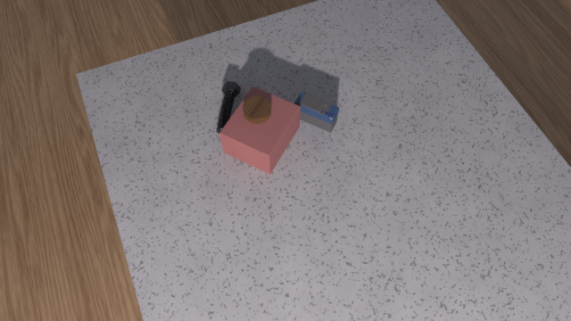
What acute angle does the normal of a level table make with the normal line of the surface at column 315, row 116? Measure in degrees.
89
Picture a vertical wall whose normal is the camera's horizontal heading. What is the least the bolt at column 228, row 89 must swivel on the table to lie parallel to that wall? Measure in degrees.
82
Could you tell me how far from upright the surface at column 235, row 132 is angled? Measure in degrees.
90
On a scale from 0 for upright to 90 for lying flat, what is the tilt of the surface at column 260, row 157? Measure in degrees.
1
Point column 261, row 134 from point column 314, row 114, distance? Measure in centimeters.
9.2
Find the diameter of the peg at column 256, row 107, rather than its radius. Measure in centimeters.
3.9
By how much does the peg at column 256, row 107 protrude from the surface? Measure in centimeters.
1.2
